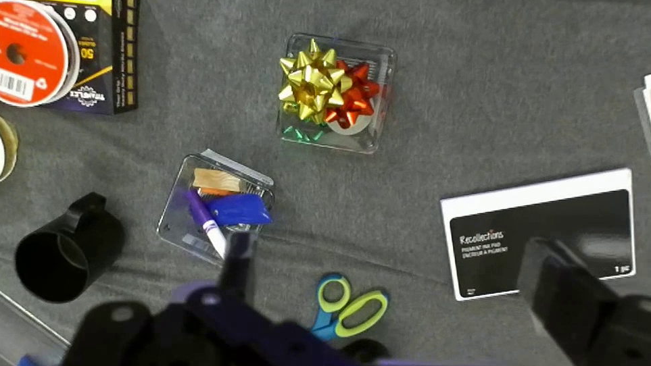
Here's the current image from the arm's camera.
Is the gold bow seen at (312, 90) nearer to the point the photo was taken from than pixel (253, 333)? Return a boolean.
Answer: False
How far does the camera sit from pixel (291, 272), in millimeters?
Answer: About 600 millimeters from the camera.
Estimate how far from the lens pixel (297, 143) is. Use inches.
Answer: The camera is 22.1 inches from pixel (297, 143).
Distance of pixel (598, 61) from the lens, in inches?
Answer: Looks like 20.5 inches.
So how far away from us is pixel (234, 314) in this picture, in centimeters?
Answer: It's about 10.8 centimeters away.
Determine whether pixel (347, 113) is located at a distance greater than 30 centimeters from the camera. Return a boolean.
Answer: True
